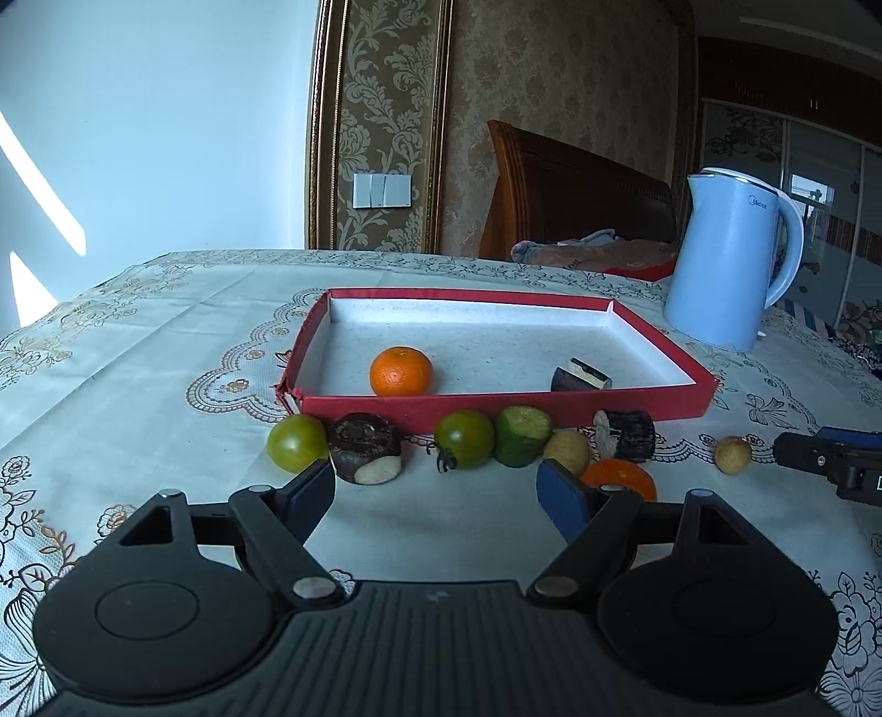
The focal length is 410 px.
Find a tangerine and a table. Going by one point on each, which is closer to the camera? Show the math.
Tangerine: pixel (401, 371), depth ≈ 26.7 cm
Table: pixel (138, 342), depth ≈ 33.5 cm
Depths: 26.7 < 33.5
Closer to the camera: tangerine
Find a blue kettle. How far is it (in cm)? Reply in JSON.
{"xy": [728, 260], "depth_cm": 41.7}
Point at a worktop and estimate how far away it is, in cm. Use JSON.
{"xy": [166, 342], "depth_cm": 34.2}
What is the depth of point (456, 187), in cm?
121.8
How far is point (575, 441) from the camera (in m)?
0.224
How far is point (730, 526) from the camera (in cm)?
7.1
